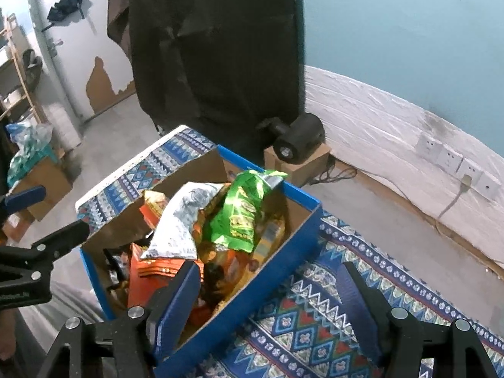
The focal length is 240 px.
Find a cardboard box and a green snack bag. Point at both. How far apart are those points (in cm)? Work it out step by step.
Cardboard box: at (298, 173), depth: about 90.0 cm
Green snack bag: at (233, 226), depth: about 28.0 cm
Difference across the image: about 21.9 cm
Depth difference = 90.0 - 28.0 = 62.0 cm
Distance = sqrt(difference across the image^2 + depth difference^2) = sqrt(21.9^2 + 62.0^2) = 65.8 cm
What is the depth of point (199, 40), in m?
0.491
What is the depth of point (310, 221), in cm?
29.5
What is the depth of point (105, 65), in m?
1.563
